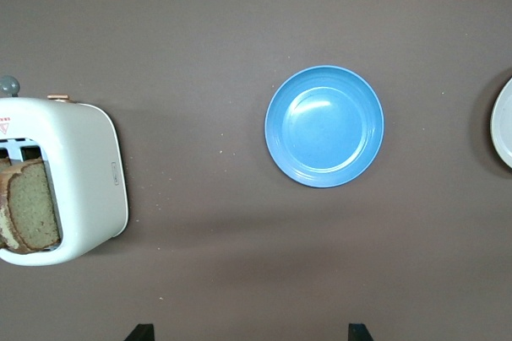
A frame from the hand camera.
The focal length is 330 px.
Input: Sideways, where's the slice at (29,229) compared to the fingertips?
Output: left 11.0 in
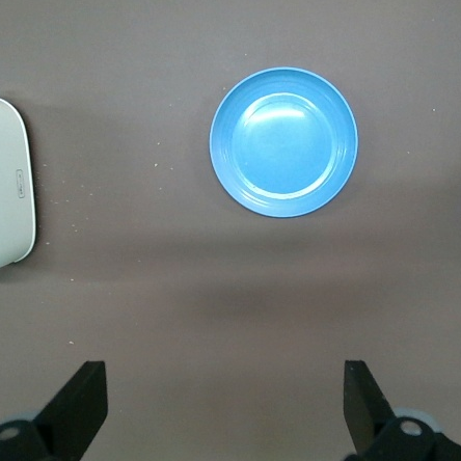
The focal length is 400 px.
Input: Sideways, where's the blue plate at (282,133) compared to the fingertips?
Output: right 2.0 in
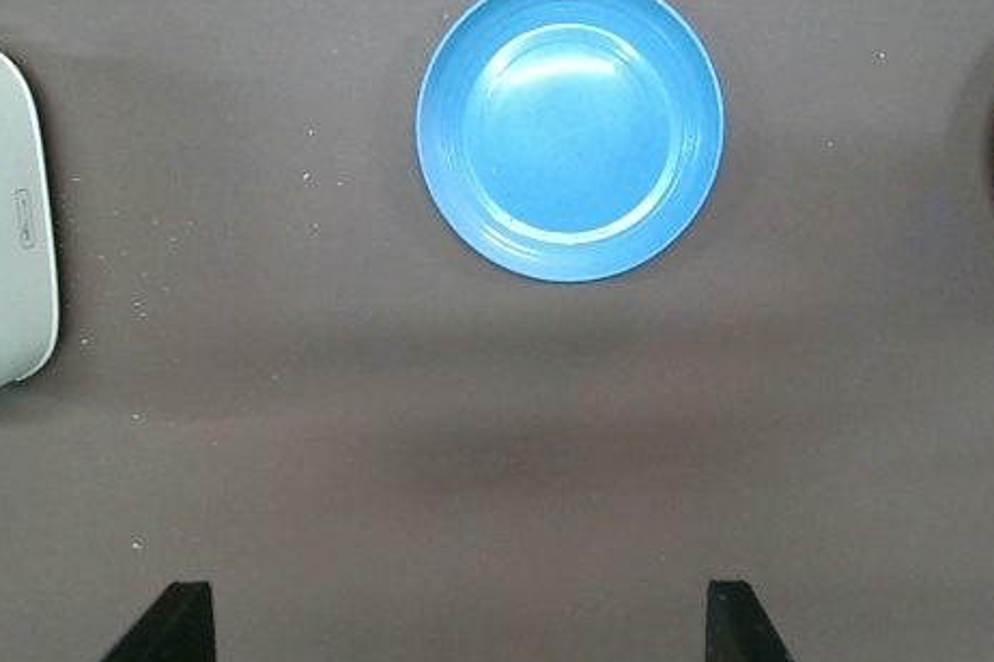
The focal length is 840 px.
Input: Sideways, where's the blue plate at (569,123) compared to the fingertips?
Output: right 1.7 in
